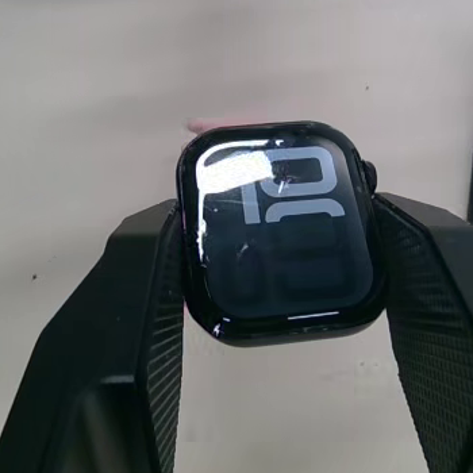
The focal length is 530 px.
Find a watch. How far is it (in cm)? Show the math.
Pixel: (283, 262)
Edges: (272, 125), (289, 339)
Size in the image = sqrt((289 - 272)^2 + (339 - 125)^2) = 215 px
Physical size ≈ 3.7 cm
Distance = focal length * physical size / size in the image = 530 * 3.7 / 215 = 9.1 cm
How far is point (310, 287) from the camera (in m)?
0.09
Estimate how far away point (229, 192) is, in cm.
9.2
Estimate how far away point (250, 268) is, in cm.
8.7
